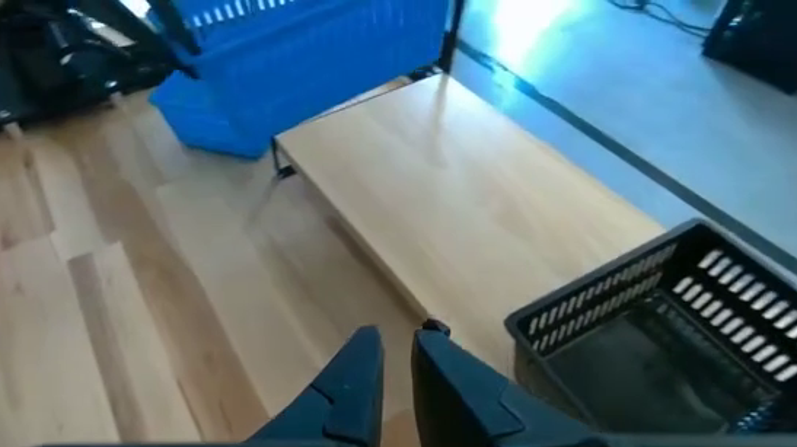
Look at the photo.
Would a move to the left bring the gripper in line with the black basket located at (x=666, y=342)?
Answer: No.
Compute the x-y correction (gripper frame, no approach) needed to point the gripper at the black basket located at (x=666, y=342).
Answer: Right by 0.186 m / down by 0.095 m.
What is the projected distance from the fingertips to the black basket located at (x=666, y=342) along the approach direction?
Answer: Roughly 0.163 m.
